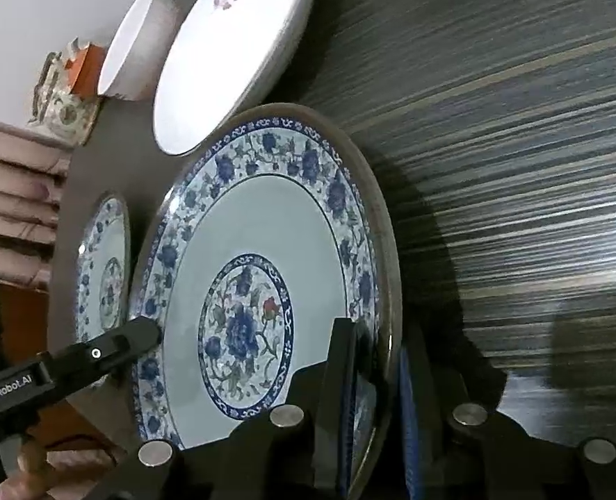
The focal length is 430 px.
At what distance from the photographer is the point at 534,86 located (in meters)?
0.12

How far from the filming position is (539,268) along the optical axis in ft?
0.38

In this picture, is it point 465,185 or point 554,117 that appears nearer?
point 554,117

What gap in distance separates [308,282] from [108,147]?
0.46 m

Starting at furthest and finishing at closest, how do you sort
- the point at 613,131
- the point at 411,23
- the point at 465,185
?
1. the point at 411,23
2. the point at 465,185
3. the point at 613,131

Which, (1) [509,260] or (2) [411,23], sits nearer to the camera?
(1) [509,260]

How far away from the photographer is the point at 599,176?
105mm

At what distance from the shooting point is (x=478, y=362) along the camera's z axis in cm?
12.7

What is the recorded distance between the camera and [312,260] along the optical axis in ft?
0.52

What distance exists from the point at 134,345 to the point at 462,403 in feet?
0.65

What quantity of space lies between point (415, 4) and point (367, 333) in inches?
5.69

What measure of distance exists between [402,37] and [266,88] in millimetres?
71

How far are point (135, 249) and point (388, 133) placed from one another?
0.25 meters

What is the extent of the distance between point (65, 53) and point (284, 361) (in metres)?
0.67

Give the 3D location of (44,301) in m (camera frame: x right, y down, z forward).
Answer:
(-0.723, 0.147, 1.007)

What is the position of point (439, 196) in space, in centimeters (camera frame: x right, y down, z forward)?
(4.6, -1.9, 14.6)

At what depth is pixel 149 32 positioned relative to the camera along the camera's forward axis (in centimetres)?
30.2

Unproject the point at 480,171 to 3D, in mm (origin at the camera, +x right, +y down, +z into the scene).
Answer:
(58, -26, 135)

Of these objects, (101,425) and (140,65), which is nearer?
(140,65)

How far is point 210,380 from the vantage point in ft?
0.65

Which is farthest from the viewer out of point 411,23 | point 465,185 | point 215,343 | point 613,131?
point 215,343

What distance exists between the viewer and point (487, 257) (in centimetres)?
13.0

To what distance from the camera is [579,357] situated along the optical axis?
103 millimetres
